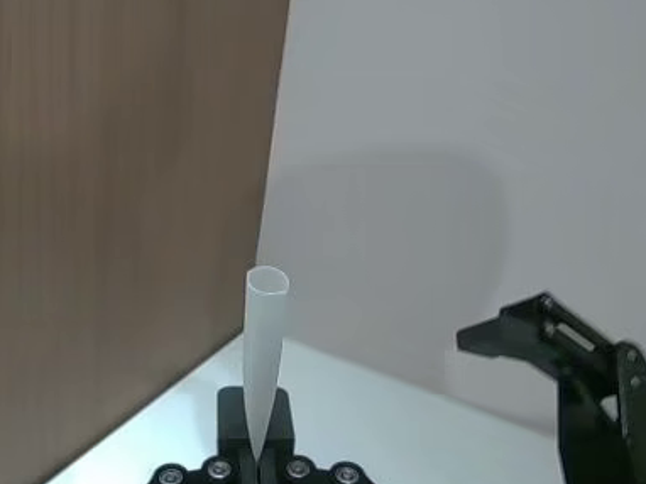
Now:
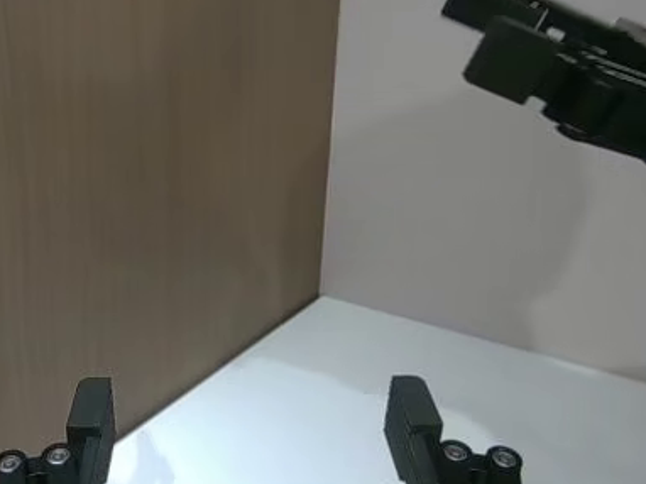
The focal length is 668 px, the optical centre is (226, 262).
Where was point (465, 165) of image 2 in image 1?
[393, 217]
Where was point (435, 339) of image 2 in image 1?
[354, 378]
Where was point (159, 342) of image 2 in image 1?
[85, 386]
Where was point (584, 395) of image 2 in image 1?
[485, 443]
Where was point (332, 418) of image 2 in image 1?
hidden
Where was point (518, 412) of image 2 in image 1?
[423, 460]
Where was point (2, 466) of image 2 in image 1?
on the gripper
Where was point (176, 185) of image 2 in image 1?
[109, 237]
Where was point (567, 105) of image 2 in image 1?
moved
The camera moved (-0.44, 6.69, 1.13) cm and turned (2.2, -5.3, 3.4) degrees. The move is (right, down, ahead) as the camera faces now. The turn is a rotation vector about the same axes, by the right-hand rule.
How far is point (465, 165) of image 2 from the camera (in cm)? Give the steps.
Same point in image 1: (393, 217)
Lens distortion: small
Corrected for the turn = (393, 217) rotated by (-2.2, 5.3, -3.4) degrees = (458, 230)
Parallax in y = 230 - 165 = 65 px
Pixels from centre = 230 - 262 = -32 px
Depth = (focal length × move down - pixels from centre × move ahead) / parallax = (668 × 6.69 - (-32) × 1.13) / 65 = (4468.92 - (-36.16)) / 65 = 4505.08 / 65 = 69.3 cm
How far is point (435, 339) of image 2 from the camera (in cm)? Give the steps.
Same point in image 1: (354, 378)
Lens distortion: small
Corrected for the turn = (354, 378) rotated by (-2.2, 5.3, -3.4) degrees = (428, 398)
Parallax in y = 398 - 339 = 59 px
Pixels from centre = 398 - 262 = 136 px
Depth = (focal length × move down - pixels from centre × move ahead) / parallax = (668 × 6.69 - 136 × 1.13) / 59 = (4468.92 - 153.68) / 59 = 4315.24 / 59 = 73.1 cm
